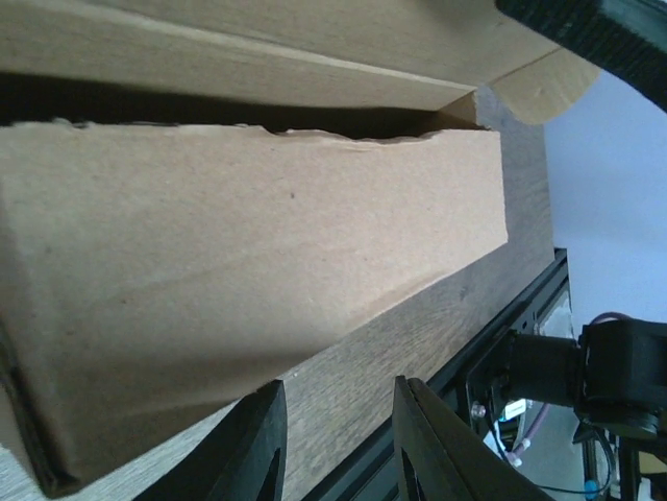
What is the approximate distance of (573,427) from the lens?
658 mm

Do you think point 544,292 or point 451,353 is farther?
point 544,292

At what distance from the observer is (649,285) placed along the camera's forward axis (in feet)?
1.930

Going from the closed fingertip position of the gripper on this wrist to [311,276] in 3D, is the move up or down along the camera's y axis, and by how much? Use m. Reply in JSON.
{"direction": "up", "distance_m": 0.030}

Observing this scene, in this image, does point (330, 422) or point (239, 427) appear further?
point (330, 422)

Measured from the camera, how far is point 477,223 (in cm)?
15.7

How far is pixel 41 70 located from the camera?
0.072 meters

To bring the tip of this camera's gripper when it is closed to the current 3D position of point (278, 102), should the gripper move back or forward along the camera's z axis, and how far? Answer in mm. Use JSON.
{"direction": "forward", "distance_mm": 23}

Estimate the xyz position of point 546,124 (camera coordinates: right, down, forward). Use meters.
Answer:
(0.321, -0.199, 0.623)

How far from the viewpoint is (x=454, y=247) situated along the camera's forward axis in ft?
0.466

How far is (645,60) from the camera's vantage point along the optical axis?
75 mm

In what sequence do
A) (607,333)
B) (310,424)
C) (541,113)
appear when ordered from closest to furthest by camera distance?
(541,113)
(310,424)
(607,333)

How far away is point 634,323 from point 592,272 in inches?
13.61

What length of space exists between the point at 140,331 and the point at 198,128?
3.4 centimetres

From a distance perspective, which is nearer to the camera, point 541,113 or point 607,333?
point 541,113

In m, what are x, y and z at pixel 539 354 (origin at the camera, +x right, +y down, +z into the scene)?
(0.187, 0.093, 0.376)

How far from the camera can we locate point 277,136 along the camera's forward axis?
8.1cm

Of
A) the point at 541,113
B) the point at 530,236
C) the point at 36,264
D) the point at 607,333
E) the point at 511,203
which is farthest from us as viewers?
the point at 530,236

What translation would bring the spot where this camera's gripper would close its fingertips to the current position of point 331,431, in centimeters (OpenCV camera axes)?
(-0.4, 6.5, 13.5)

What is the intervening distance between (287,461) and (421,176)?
160mm

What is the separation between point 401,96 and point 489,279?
301mm

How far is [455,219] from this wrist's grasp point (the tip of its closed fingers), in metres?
0.077

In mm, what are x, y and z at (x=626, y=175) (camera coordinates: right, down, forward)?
(412, -111, 575)

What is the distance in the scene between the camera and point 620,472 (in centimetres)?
111.4

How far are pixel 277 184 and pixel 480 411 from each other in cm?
33.4

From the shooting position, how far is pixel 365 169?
10.3cm

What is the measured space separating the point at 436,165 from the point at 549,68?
0.264 feet
